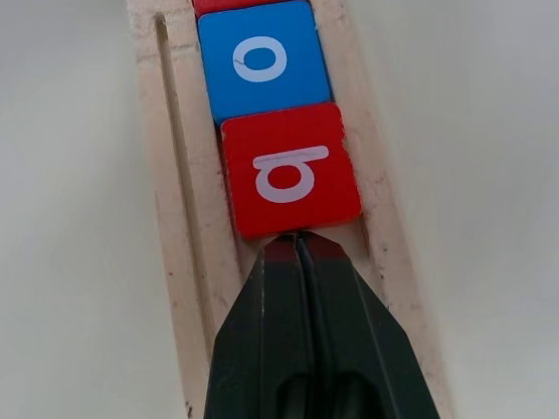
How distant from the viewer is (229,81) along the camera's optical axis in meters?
0.103

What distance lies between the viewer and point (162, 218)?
0.101 meters

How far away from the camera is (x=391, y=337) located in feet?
0.205

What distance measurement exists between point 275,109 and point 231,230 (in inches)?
1.28

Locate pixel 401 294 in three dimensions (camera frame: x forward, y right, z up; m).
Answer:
(0.096, 0.030, -0.021)

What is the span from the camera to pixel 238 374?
0.183 feet

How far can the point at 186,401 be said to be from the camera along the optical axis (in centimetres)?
9.2

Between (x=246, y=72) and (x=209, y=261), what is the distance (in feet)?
0.163

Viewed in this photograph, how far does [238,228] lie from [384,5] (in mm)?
83

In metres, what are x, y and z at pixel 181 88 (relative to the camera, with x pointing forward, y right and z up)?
(0.107, -0.026, 0.032)

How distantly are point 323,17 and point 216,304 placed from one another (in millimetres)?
81

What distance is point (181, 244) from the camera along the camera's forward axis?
9.9 cm

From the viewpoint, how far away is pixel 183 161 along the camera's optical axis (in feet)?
0.344

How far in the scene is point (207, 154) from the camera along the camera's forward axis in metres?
0.103

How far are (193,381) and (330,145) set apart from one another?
0.065 metres

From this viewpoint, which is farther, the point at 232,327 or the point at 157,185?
the point at 157,185

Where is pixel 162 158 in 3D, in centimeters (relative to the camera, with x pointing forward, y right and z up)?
(10.4, -3.1, 1.3)

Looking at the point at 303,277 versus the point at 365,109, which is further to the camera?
the point at 365,109

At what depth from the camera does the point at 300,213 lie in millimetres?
93

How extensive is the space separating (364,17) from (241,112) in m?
0.052
